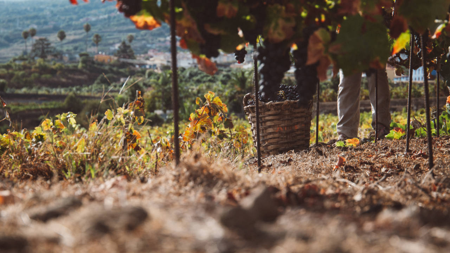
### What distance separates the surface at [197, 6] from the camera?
146.2 cm

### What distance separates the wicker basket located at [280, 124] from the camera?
272.0 cm

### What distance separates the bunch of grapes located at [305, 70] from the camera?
147.8 cm

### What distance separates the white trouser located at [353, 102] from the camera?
296.3 cm

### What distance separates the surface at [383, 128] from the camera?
307.1 cm

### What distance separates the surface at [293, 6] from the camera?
144.3 cm

